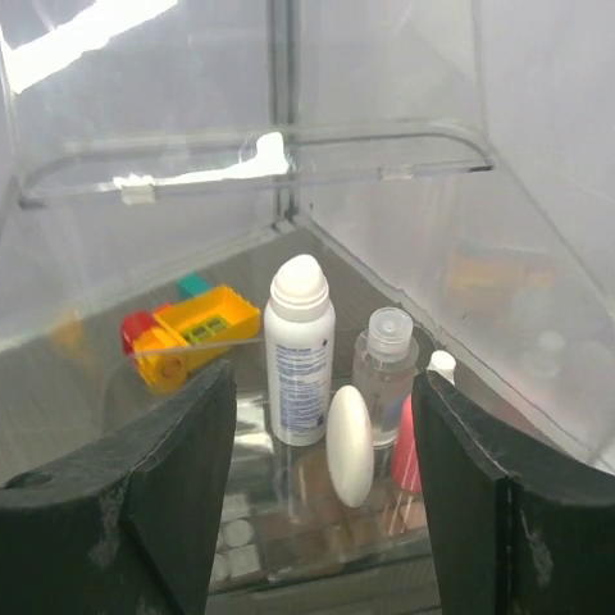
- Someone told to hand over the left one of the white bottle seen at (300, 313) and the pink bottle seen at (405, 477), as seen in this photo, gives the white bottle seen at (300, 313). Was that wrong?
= no
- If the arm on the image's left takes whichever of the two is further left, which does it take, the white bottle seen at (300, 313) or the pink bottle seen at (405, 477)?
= the white bottle
